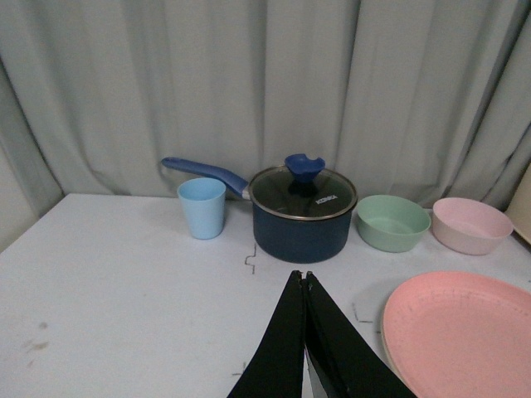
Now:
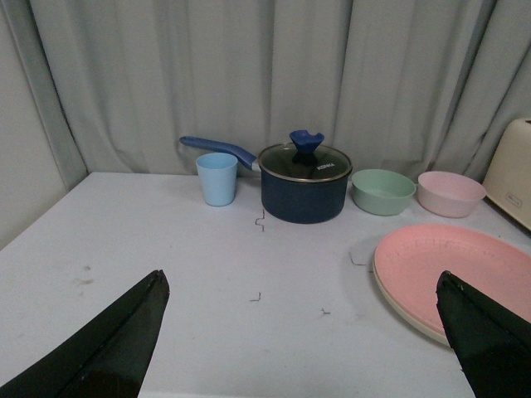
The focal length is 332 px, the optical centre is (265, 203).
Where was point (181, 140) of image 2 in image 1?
[163, 162]
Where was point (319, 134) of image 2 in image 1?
[319, 159]
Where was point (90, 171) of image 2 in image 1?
[66, 192]
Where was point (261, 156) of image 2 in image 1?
[253, 183]
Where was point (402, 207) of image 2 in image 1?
[415, 242]
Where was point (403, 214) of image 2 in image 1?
[416, 250]
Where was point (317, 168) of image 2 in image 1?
[316, 202]
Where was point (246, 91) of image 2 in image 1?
[235, 108]
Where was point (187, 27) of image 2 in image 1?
[164, 36]
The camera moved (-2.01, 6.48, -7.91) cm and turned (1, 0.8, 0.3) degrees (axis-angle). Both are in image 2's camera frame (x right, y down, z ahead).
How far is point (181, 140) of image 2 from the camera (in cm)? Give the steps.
Match in image 1: (163, 162)
Lens distortion: small
With the camera's turn undone = (163, 162) rotated by (-1, -0.8, -0.3) degrees = (158, 168)
Shift in y = 168 - 140 = 28 px
Pixels from centre = 168 - 203 = -35 px
Depth = (focal length × move down - pixels from centre × move ahead) / shift = (332 × 6.48 - (-35) × (-7.91)) / 28 = (2151.36 - 276.85) / 28 = 1874.51 / 28 = 66.9 cm
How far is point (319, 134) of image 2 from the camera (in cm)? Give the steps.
Match in image 1: (319, 159)
Lens distortion: small
With the camera's turn undone = (319, 159) rotated by (-1, -0.8, -0.3) degrees = (314, 165)
Shift in y = 165 - 134 = 31 px
Pixels from centre = 165 - 203 = -38 px
Depth = (focal length × move down - pixels from centre × move ahead) / shift = (332 × 6.48 - (-38) × (-7.91)) / 31 = (2151.36 - 300.58) / 31 = 1850.78 / 31 = 59.7 cm
